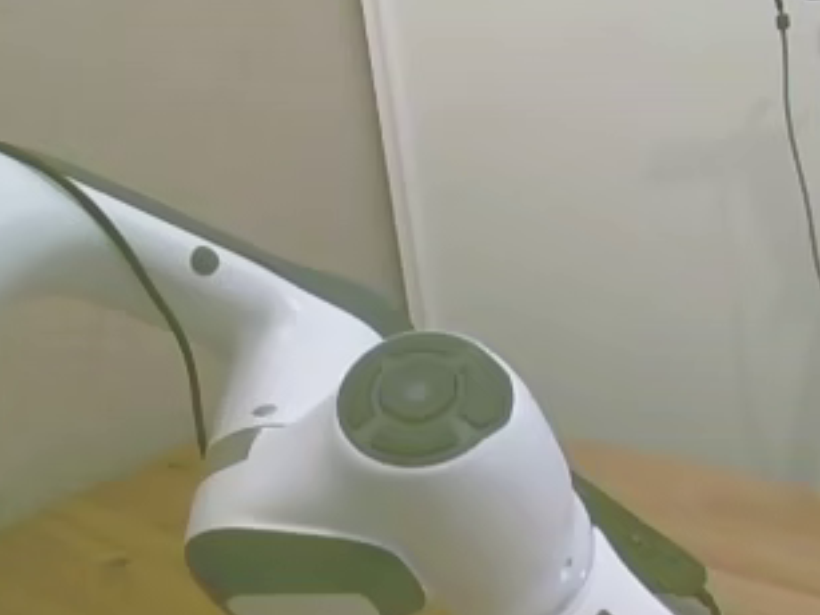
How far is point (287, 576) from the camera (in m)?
0.440
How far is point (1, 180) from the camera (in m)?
0.423
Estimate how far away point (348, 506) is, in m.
0.434
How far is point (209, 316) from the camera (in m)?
0.516
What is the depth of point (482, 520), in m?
0.428
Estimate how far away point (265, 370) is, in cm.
50.2
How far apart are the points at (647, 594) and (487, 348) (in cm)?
15.4
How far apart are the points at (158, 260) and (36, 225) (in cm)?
6.8
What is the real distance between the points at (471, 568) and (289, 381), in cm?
12.3
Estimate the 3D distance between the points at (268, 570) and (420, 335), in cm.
11.8
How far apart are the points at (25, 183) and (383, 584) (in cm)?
22.6
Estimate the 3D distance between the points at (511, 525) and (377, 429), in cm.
7.3
